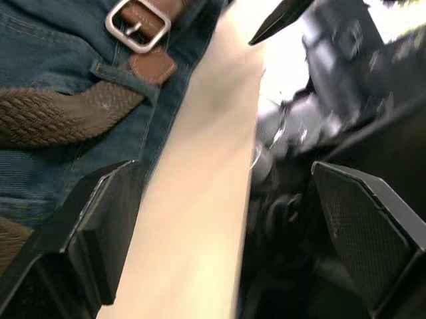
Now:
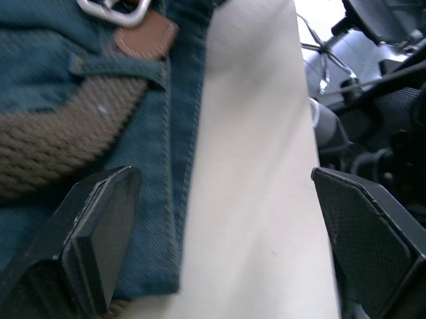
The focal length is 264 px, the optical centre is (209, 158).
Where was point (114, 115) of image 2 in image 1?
[112, 114]
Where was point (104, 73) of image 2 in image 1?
[115, 82]
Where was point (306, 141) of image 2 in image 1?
[241, 173]
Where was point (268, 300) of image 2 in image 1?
[182, 278]
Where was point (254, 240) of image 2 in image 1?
[183, 233]
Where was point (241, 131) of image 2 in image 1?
[197, 151]
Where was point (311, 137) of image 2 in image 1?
[246, 172]
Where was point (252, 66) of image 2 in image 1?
[218, 107]
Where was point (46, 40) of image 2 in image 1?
[76, 43]
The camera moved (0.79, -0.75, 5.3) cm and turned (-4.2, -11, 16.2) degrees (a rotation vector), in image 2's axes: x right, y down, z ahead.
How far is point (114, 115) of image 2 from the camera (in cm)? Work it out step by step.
In image 1: (112, 114)
Lens distortion: small
Without the rotation = (112, 114) rotated by (4.2, 11, -16.2) degrees = (154, 118)
Parallax in x = 154 - 114 = 40 px
Pixels from centre = 154 - 209 = -55 px
Depth = (focal length * move right - pixels from centre * move ahead) / parallax = (264 * 0.79 - (-55) * 5.3) / 40 = (208.56 - (-291.5)) / 40 = 500.06 / 40 = 12.5 cm
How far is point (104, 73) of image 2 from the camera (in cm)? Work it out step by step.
In image 1: (115, 82)
Lens distortion: small
Without the rotation = (115, 82) rotated by (4.2, 11, -16.2) degrees = (148, 87)
Parallax in x = 148 - 104 = 44 px
Pixels from centre = 148 - 209 = -61 px
Depth = (focal length * move right - pixels from centre * move ahead) / parallax = (264 * 0.79 - (-61) * 5.3) / 44 = (208.56 - (-323.3)) / 44 = 531.86 / 44 = 12.1 cm
